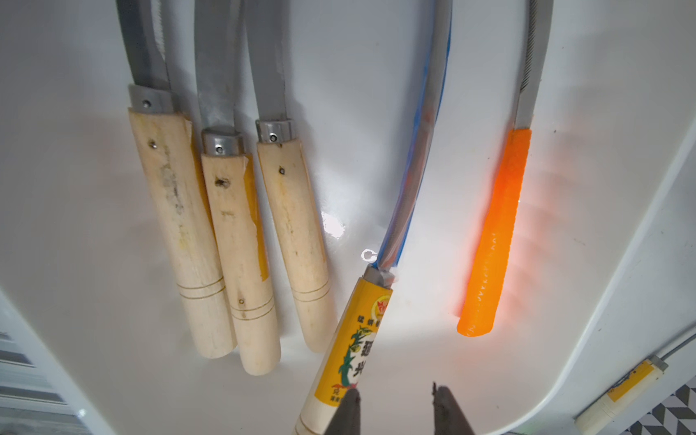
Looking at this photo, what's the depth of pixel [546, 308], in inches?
Roughly 6.2 inches

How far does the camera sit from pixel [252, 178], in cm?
Roughly 14.5 centimeters

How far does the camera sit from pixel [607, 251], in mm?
Roughly 124 millimeters

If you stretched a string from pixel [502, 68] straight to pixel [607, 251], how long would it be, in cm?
Roughly 10.4 centimeters

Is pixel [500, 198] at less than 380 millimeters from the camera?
Yes

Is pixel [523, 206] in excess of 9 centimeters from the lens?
Yes

